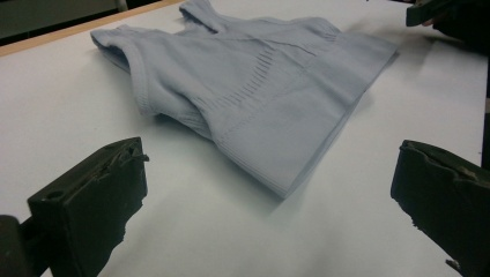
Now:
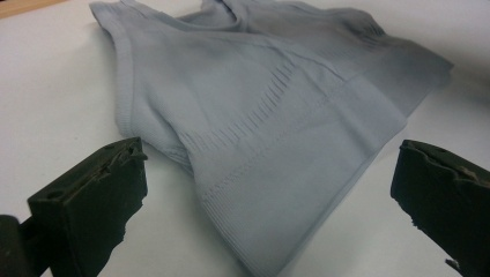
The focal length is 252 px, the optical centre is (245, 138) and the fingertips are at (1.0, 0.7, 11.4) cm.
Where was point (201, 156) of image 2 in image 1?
[213, 112]
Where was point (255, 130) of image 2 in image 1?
[252, 95]
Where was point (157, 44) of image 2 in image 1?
[159, 45]
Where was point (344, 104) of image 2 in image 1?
[319, 72]
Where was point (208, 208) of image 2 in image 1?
[225, 147]
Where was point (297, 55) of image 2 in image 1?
[275, 42]
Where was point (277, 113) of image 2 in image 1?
[267, 83]
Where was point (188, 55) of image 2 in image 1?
[187, 51]
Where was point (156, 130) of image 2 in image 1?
[171, 101]
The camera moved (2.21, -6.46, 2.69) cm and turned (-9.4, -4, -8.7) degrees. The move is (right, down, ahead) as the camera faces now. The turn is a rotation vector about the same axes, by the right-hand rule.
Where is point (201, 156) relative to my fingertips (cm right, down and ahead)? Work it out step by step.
Match in image 1: (213, 112)
Lens distortion: small
Without the rotation = (213, 112) rotated by (9.4, 4, 8.7) degrees = (238, 66)
Disparity in y = 66 - 156 = -90 px
Pixels from centre = 66 - 138 = -72 px
Depth = (focal length * move down - pixels from centre * move ahead) / disparity = (252 * (-6.46) - (-72) * 2.69) / (-90) = (-1627.92 - (-193.68)) / (-90) = -1434.24 / (-90) = 15.9 cm
Right of the camera = (x - centre x) * depth / focal length = (201 - 245) * 15.9 / 252 = -2.8 cm
Down from the camera = (y - centre y) * depth / focal length = (156 - 138) * 15.9 / 252 = 1.1 cm
Offset = (right, down, depth) - fingertips = (-2.8, 1.1, 15.9) - (1.0, 0.7, 11.4) = (-3.8, 0.4, 4.5) cm
Between the fingers? no
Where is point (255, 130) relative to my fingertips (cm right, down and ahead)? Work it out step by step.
Match in image 1: (252, 95)
Lens distortion: small
Without the rotation = (252, 95) rotated by (9.4, 4, 8.7) degrees = (280, 54)
Disparity in y = 54 - 130 = -76 px
Pixels from centre = 54 - 138 = -84 px
Depth = (focal length * move down - pixels from centre * move ahead) / disparity = (252 * (-6.46) - (-84) * 2.69) / (-76) = (-1627.92 - (-225.96)) / (-76) = -1401.96 / (-76) = 18.4 cm
Right of the camera = (x - centre x) * depth / focal length = (255 - 245) * 18.4 / 252 = 0.7 cm
Down from the camera = (y - centre y) * depth / focal length = (130 - 138) * 18.4 / 252 = -0.6 cm
Offset = (right, down, depth) - fingertips = (0.7, -0.6, 18.4) - (1.0, 0.7, 11.4) = (-0.3, -1.3, 7.0) cm
Between the fingers? no
